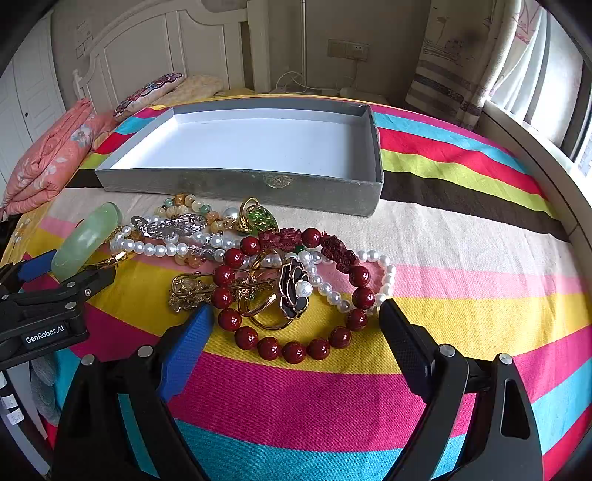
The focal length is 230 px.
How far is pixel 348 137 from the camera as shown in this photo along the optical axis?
231 mm

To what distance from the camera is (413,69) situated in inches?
27.11

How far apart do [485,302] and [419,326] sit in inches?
3.35

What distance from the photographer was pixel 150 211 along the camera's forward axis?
0.17 m

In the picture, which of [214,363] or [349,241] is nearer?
[214,363]

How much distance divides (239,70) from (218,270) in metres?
1.11

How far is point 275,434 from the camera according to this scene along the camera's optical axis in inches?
3.16

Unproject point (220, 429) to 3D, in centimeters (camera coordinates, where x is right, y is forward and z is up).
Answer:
(-3.8, 8.0, -9.0)

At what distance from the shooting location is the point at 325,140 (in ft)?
0.75

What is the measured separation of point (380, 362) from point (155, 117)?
0.52 m

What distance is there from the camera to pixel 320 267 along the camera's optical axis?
0.13m

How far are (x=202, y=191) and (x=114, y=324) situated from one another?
0.398ft

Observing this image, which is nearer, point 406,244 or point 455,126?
point 406,244

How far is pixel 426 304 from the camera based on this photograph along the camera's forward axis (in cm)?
11.9

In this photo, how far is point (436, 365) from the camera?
2.43 inches

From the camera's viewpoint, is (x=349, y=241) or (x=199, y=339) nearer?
(x=199, y=339)

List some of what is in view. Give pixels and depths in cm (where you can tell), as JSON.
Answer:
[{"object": "pale green jade bangle", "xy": [86, 241]}, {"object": "dark red bead bracelet", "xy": [296, 348]}, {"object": "empty grey box", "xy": [236, 184], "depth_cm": 15.6}, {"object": "pearl strand", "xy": [166, 249]}, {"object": "black flower brooch", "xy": [293, 289], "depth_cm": 10.4}]

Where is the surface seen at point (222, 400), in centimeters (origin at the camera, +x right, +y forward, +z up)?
(-3.8, 9.0, -7.7)
